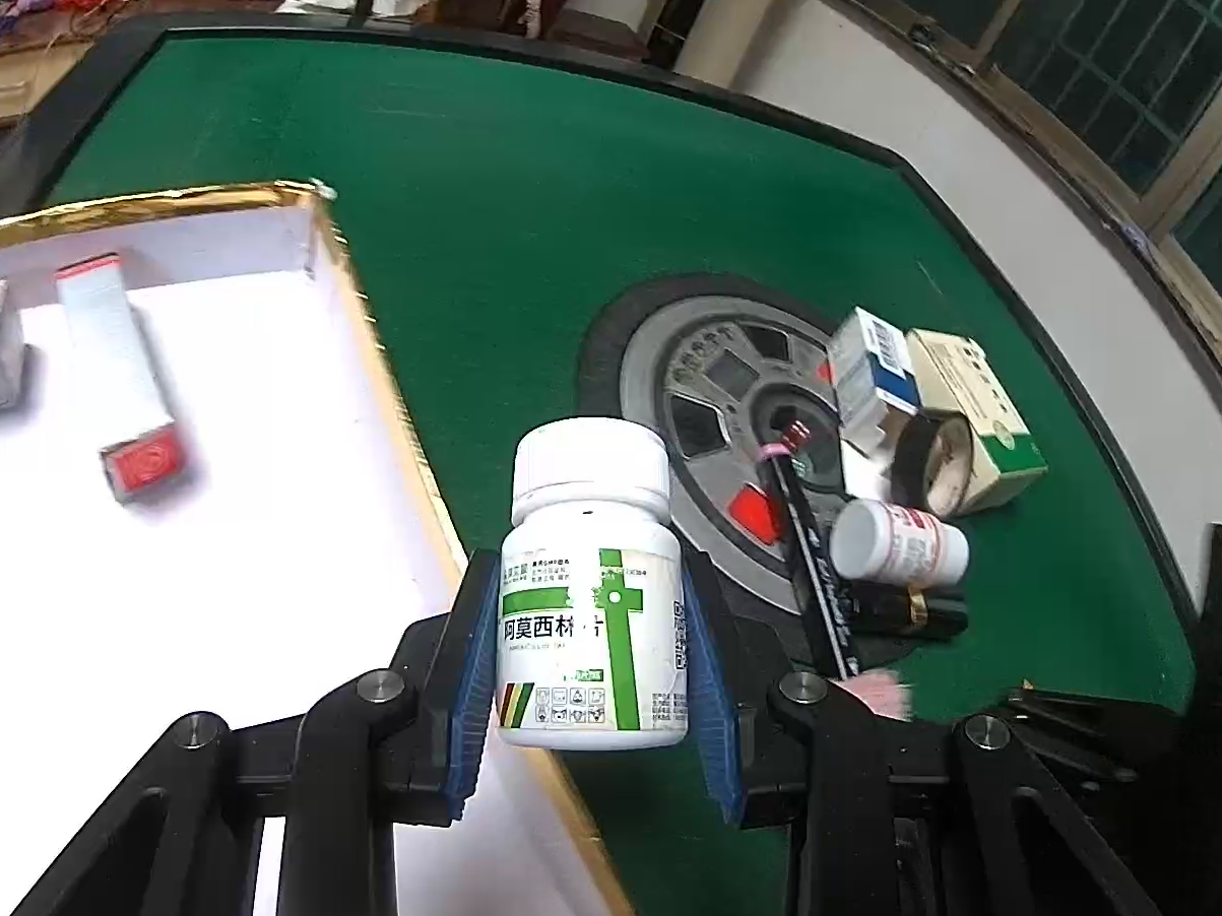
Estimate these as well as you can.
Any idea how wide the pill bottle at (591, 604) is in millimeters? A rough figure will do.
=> 31 mm
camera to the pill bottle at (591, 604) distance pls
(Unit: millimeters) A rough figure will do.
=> 96 mm
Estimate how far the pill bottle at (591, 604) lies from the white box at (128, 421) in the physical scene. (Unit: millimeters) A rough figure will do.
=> 156 mm
